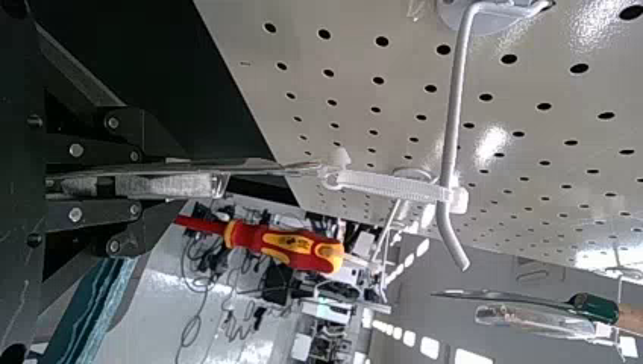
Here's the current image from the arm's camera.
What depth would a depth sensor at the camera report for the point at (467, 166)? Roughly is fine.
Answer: Looks like 0.25 meters.
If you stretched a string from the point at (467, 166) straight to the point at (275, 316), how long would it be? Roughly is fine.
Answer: Straight line: 4.23 meters.
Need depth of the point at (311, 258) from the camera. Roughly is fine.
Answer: I'd say 0.25 meters.
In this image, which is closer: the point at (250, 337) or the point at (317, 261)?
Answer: The point at (317, 261) is in front.
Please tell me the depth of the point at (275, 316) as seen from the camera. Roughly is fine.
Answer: The depth is 4.06 meters.
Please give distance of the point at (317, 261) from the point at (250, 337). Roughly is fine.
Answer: They're about 3.54 meters apart.
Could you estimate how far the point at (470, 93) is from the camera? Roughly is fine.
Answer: 0.17 meters or so.
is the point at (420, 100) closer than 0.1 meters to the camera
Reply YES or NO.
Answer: NO
